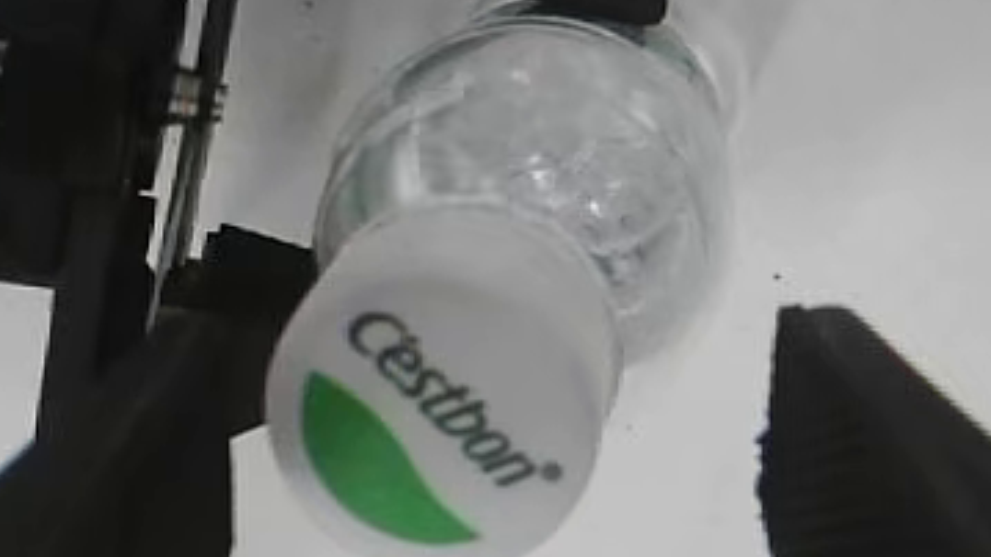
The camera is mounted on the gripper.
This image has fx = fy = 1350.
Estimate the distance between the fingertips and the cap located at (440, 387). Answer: approx. 6 mm
